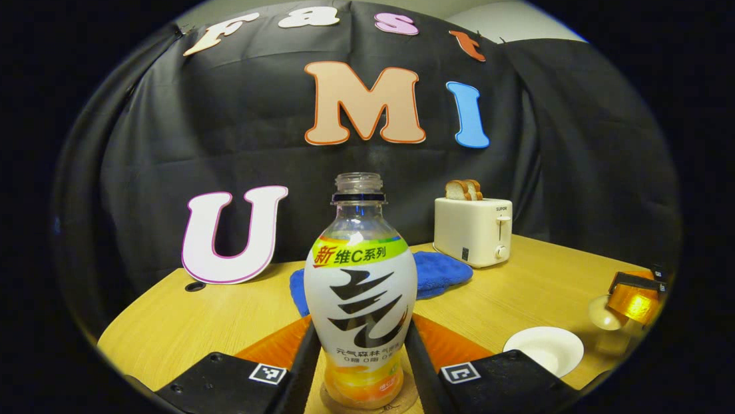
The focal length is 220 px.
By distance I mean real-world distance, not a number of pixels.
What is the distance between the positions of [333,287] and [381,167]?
22.40 inches

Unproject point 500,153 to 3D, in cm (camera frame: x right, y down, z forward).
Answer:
(50.0, -23.9, 67.0)

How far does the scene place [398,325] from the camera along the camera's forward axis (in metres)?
0.092

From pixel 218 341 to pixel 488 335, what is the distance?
1.150 ft

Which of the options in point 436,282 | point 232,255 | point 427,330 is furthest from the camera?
point 232,255

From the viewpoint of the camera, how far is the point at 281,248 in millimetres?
535

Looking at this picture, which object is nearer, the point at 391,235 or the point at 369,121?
the point at 391,235

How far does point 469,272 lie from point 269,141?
0.583m

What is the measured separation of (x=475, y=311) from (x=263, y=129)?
64.8 cm

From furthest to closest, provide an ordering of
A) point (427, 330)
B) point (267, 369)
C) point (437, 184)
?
point (437, 184) > point (427, 330) > point (267, 369)

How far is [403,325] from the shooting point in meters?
0.096

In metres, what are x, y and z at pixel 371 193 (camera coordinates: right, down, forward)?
(0.002, -0.008, 0.104)

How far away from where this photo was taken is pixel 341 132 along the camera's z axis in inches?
22.31

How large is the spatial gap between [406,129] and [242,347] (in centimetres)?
72.1

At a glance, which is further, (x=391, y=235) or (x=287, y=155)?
(x=287, y=155)

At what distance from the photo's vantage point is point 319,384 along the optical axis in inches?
5.04

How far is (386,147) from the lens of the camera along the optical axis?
62.4cm

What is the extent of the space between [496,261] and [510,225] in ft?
0.310

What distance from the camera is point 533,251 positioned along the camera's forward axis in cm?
46.2

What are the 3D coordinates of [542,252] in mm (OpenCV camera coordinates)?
(504, 132, 444)

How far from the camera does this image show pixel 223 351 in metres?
0.155

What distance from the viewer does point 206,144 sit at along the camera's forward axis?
1.424ft

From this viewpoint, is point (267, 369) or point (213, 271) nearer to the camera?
point (267, 369)
